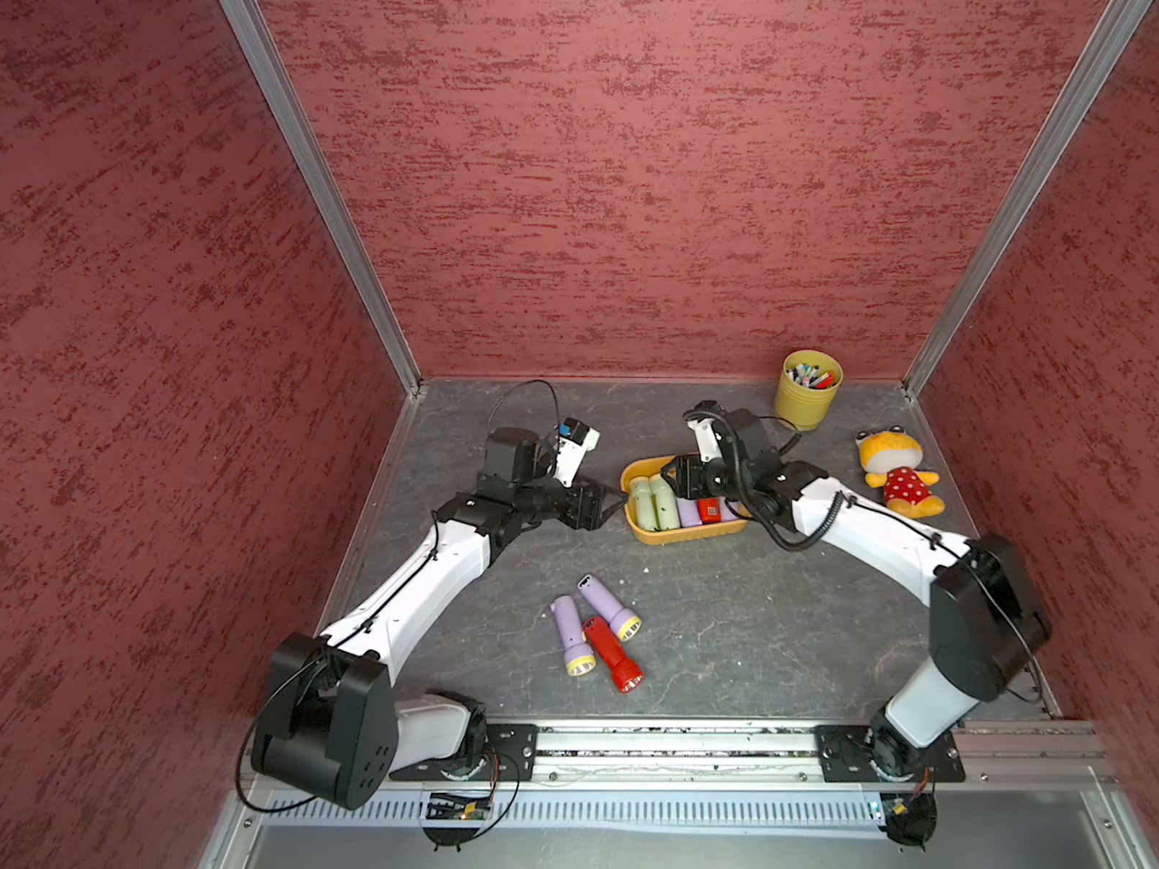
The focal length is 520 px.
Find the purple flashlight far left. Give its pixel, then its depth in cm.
(579, 657), 80.7 cm
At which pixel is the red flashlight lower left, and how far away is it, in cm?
(627, 673), 80.1 cm
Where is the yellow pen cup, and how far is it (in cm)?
(807, 391), 103.6 cm
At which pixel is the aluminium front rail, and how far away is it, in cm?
(578, 757), 76.7 cm
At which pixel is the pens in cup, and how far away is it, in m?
(810, 377), 1.102 m
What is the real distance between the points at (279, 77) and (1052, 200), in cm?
122.1
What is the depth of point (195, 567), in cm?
66.2
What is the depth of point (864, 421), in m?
1.164
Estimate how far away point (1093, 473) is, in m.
0.780
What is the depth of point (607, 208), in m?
0.935
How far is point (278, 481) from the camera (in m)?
0.809
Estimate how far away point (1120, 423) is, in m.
0.737
